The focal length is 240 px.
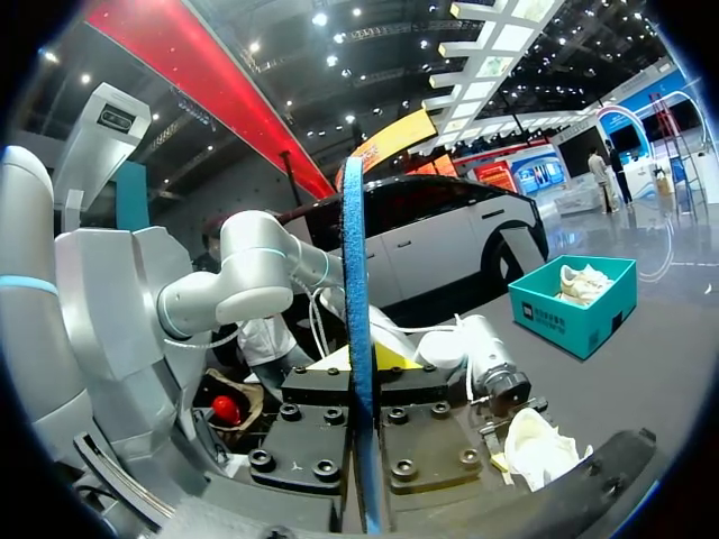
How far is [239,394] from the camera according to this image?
5.040ft

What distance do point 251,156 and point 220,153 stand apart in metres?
1.00

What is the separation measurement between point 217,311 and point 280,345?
119.3 cm

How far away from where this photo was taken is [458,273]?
2564 mm

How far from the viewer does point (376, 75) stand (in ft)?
16.32

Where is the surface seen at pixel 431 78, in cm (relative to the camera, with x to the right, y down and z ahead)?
(199.2, -517.6, 515.0)

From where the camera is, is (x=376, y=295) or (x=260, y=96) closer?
(x=376, y=295)

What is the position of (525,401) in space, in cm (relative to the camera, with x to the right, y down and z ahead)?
(27.8, 24.3, 28.0)

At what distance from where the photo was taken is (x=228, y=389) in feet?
5.01

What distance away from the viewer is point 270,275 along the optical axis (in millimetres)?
363

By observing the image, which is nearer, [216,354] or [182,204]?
[216,354]

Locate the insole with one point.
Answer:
(354, 292)

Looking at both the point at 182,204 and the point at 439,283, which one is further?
the point at 182,204

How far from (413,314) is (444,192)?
4.787 ft

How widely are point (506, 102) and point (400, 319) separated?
27.033 feet

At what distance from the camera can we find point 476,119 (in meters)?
6.53

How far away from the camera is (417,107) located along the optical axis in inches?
252.37

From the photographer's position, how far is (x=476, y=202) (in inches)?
98.91
